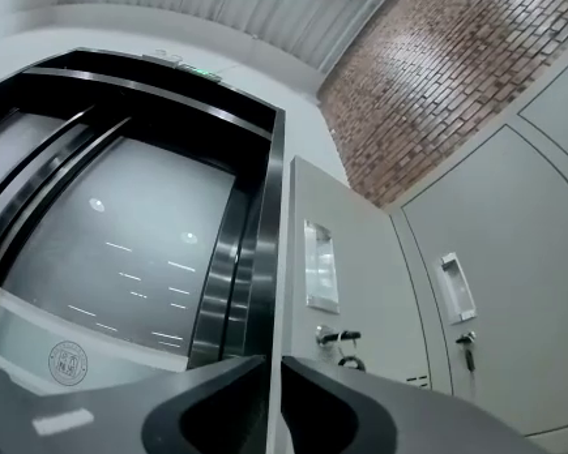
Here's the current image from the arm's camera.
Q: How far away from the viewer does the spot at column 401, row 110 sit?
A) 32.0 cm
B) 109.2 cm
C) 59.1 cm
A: B
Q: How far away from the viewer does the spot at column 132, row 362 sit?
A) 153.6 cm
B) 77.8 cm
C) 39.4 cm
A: C
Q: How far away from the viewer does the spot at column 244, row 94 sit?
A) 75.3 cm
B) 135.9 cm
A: B
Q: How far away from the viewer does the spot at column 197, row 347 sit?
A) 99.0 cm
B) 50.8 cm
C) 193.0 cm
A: B
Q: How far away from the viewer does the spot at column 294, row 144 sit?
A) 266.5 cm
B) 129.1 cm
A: B
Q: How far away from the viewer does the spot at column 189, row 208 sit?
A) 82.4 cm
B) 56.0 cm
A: A
